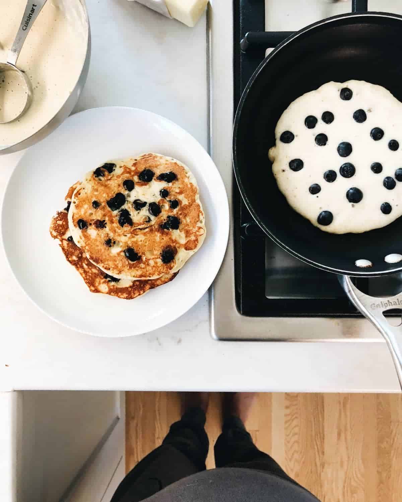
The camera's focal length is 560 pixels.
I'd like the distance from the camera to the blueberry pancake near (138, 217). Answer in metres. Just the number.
0.642
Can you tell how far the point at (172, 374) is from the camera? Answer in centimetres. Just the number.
66.2
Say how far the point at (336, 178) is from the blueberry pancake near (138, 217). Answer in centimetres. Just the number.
22.5
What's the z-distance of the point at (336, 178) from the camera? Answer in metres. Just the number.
0.609
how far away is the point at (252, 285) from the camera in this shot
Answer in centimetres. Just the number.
64.4
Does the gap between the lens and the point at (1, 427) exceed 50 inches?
no
